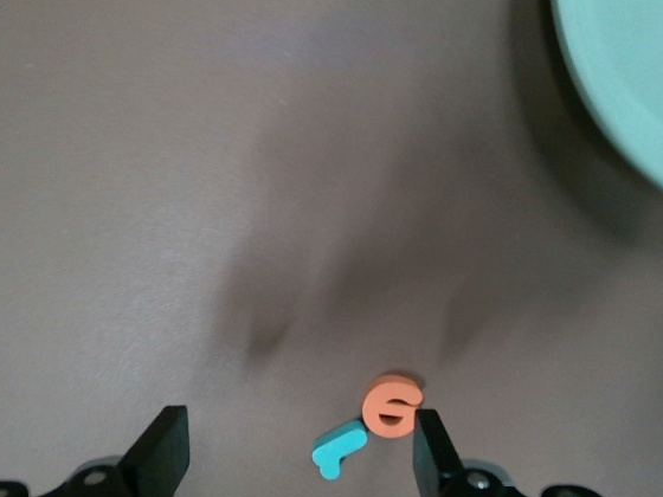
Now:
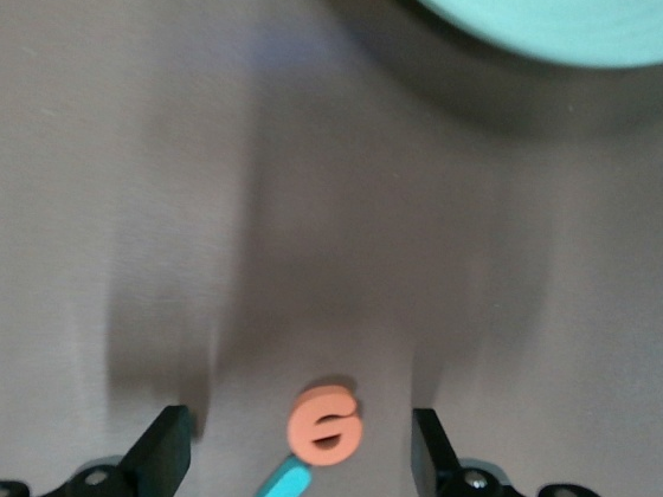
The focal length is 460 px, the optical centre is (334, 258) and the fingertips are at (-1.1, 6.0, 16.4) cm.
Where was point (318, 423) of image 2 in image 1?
[388, 402]
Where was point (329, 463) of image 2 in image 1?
[385, 435]
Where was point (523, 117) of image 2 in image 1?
[635, 227]
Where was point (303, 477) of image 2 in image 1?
[360, 439]
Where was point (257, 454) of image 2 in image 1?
[330, 410]
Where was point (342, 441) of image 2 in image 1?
[401, 423]
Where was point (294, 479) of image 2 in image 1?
[353, 438]
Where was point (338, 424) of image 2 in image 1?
[403, 408]
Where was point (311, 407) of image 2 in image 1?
[387, 389]
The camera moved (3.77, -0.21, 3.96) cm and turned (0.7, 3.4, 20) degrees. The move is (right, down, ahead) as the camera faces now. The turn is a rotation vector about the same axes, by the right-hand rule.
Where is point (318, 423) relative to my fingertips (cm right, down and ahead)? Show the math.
Match in image 1: (388, 402)
Lens distortion: small
Corrected for the turn = (388, 402) rotated by (-0.7, -3.4, -20) degrees = (408, 384)
Shift in x = 408 − 318 = 90 px
Pixels from centre = 408 − 334 = 74 px
Depth = (focal length × move right − pixels from centre × move ahead) / shift = (460 × 3.77 − 74 × 3.96) / 90 = (1734.2 − 293.04) / 90 = 1441.16 / 90 = 16.0 cm
Right of the camera = (x − centre x) × depth / focal length = (318 − 334) × 16.0 / 460 = -0.6 cm
Down from the camera = (y − centre y) × depth / focal length = (423 − 258) × 16.0 / 460 = 5.7 cm
Offset = (right, down, depth) − fingertips = (-0.6, 5.7, 16.0) − (-1.1, 6.0, 16.4) = (0.5, -0.3, -0.4) cm
Between the fingers? yes
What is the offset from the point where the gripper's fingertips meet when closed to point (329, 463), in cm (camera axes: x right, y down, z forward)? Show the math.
Match in image 1: (385, 435)
Lens distortion: small
Corrected for the turn = (385, 435) rotated by (-0.7, -3.4, -20) degrees = (416, 416)
Shift in x = 416 − 329 = 87 px
Pixels from centre = 416 − 334 = 82 px
Depth = (focal length × move right − pixels from centre × move ahead) / shift = (460 × 3.77 − 82 × 3.96) / 87 = (1734.2 − 324.72) / 87 = 1409.48 / 87 = 16.2 cm
Right of the camera = (x − centre x) × depth / focal length = (329 − 334) × 16.2 / 460 = -0.2 cm
Down from the camera = (y − centre y) × depth / focal length = (463 − 258) × 16.2 / 460 = 7.2 cm
Offset = (right, down, depth) − fingertips = (-0.2, 7.2, 16.2) − (-1.1, 6.0, 16.4) = (0.9, 1.2, -0.2) cm
Between the fingers? maybe
